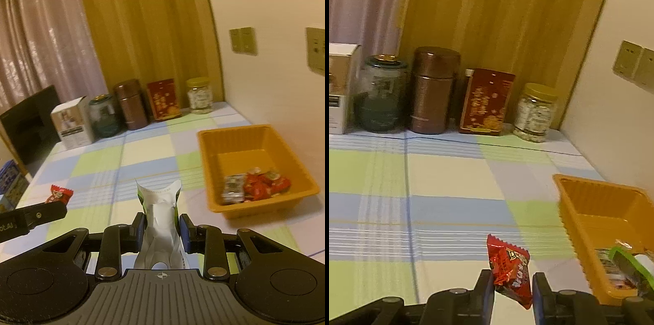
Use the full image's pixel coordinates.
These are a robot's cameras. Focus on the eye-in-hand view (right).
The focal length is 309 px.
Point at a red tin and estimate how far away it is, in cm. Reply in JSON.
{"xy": [486, 97], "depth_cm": 69.2}
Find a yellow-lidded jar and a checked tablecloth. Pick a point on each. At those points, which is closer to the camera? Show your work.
Yellow-lidded jar: at (537, 114), depth ≈ 75.6 cm
Checked tablecloth: at (358, 206), depth ≈ 43.6 cm
Depths: 43.6 < 75.6
Closer: checked tablecloth
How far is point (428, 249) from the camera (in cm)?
41.0
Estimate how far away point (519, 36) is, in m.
0.708
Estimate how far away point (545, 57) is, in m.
0.768
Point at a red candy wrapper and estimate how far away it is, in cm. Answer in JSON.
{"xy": [508, 268], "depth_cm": 15.6}
